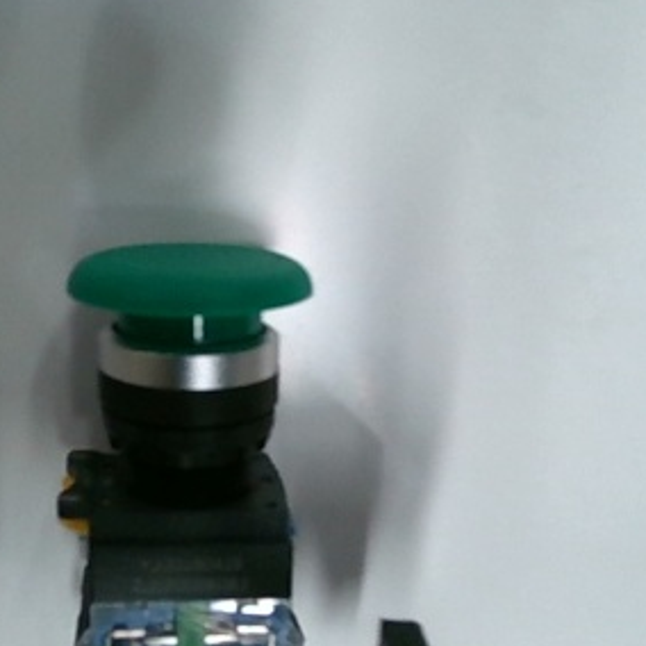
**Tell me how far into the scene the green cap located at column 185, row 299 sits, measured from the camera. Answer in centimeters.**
13.9 centimeters.

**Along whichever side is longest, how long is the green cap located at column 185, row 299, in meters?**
0.038 meters.

